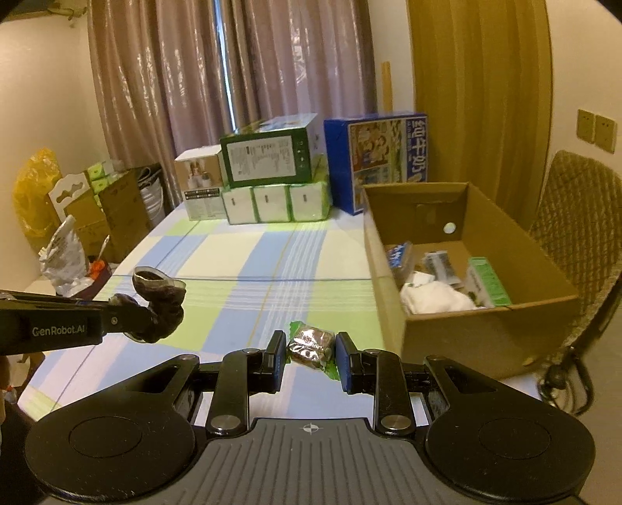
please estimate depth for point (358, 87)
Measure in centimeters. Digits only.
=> 132.7
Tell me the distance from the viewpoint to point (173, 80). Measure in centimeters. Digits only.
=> 132.6
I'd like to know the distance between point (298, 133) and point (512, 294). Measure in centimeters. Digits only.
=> 50.9
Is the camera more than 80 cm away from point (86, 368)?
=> No
